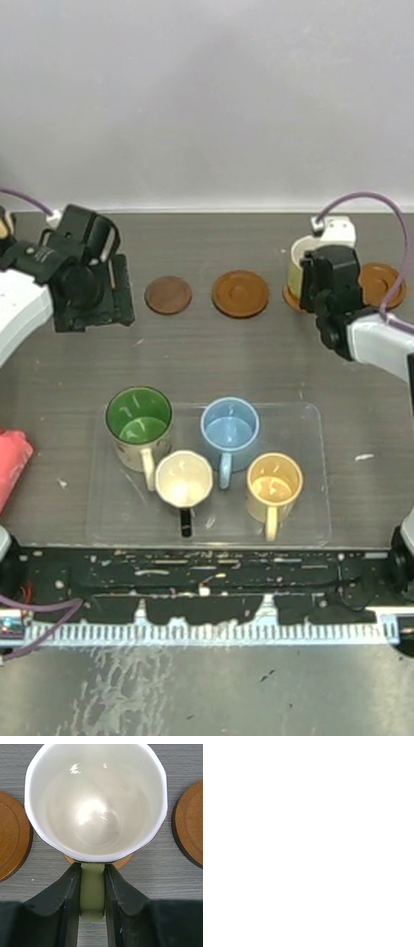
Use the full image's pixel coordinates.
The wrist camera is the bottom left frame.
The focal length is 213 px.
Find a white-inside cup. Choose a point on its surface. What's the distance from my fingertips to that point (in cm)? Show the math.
Where the fingertips would meet: at (92, 867), depth ≈ 14.9 cm
White-inside cup: at (96, 791), depth ≈ 15.3 cm
Forward = object depth − fingertip depth = 15.3 − 14.9 = 0.4 cm
Right of the fingertips ≈ 0.3 cm
Down from the fingertips ≈ -5.4 cm
Total distance = √(forward² + right² + down²) = √(0.4² + 0.3² + (-5.4)²) = 5.4 cm
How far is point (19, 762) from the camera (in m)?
0.259
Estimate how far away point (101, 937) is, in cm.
21.6
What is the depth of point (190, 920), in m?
0.033
